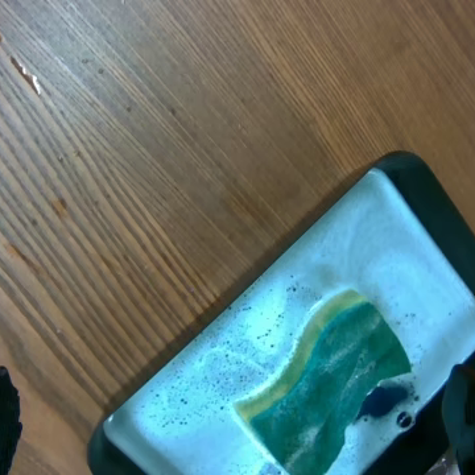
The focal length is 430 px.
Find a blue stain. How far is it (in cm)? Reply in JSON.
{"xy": [387, 396], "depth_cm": 30.8}
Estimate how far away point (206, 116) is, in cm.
27.5
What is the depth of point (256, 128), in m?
0.283
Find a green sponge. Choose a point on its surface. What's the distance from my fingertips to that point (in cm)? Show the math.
Where the fingertips would meet: pixel (228, 390), depth ≈ 9.5 cm
Green sponge: pixel (350, 355), depth ≈ 27.3 cm
Ahead = object depth - fingertip depth = 27.3 - 9.5 = 17.8 cm
Right of the fingertips ≈ 7.6 cm
Down from the fingertips ≈ 4.1 cm
Straight-line distance = √(ahead² + right² + down²) = √(17.8² + 7.6² + 4.1²) = 19.8 cm
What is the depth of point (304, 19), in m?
0.287
